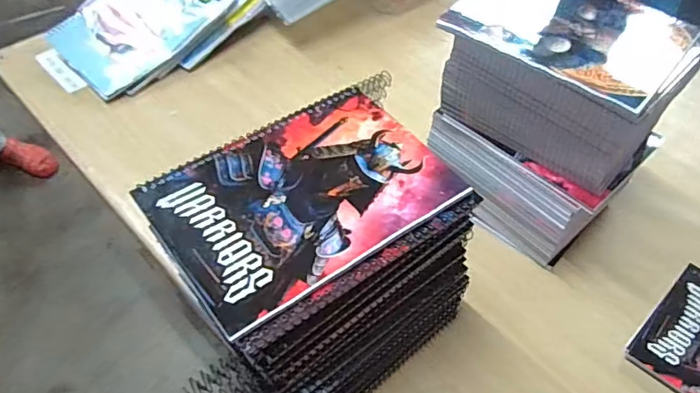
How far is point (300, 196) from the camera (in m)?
0.363
